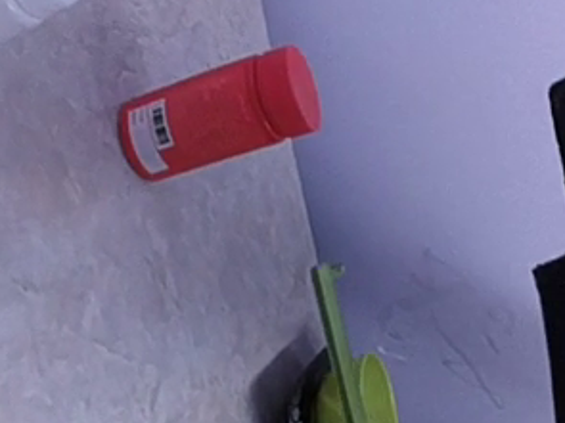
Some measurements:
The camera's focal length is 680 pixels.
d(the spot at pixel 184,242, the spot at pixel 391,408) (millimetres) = 265
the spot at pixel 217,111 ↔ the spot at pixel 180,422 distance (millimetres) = 172
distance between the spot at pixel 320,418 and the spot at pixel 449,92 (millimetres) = 399
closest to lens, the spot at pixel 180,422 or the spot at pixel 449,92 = spot at pixel 180,422
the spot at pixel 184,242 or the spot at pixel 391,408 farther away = spot at pixel 391,408
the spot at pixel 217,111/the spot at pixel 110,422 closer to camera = spot at pixel 110,422
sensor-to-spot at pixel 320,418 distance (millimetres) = 509
